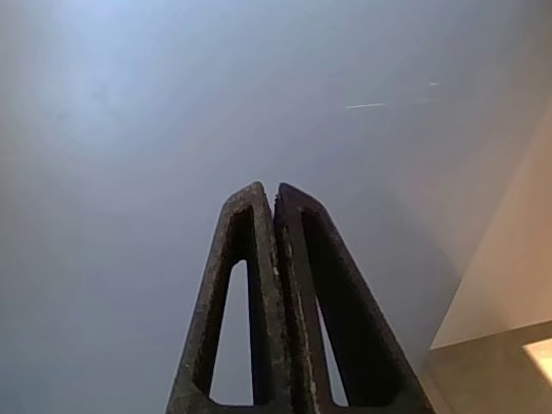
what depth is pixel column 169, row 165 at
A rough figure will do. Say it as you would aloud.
Five hundred thirteen millimetres.
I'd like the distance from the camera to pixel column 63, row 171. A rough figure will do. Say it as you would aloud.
Four hundred eighty-two millimetres.
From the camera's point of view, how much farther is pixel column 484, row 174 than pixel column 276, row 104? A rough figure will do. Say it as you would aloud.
One hundred fifty-seven millimetres.
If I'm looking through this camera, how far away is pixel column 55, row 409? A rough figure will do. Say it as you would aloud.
Six hundred eighty-two millimetres.
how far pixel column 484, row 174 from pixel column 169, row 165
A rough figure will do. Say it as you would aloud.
Three hundred twenty-four millimetres.
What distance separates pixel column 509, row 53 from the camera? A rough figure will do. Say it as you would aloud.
Five hundred sixty-four millimetres.
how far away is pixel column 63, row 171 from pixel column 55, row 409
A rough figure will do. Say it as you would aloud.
Three hundred twenty-five millimetres.
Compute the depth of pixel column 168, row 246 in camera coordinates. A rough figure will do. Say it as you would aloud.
Five hundred seventy-three millimetres.
